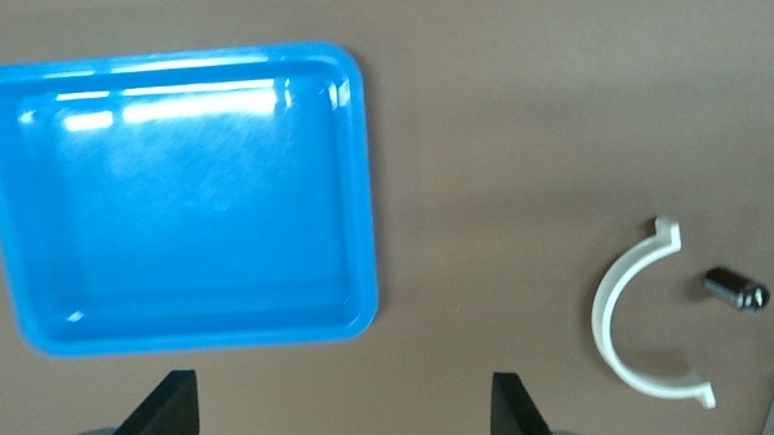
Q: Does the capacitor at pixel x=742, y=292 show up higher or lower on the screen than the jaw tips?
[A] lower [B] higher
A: B
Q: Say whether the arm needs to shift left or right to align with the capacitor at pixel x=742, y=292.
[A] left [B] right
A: B
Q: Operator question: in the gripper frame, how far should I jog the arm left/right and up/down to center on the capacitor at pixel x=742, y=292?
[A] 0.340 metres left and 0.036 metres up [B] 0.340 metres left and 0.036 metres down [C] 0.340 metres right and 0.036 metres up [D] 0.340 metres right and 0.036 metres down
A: D
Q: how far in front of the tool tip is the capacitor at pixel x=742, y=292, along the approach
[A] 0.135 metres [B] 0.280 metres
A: B
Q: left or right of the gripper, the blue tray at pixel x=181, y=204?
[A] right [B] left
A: B
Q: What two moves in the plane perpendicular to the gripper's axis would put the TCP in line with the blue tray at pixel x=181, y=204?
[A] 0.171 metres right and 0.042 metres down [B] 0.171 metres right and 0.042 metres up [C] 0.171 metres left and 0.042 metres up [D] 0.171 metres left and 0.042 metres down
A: C
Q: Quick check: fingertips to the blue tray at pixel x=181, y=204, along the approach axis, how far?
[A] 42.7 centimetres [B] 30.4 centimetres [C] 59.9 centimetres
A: B
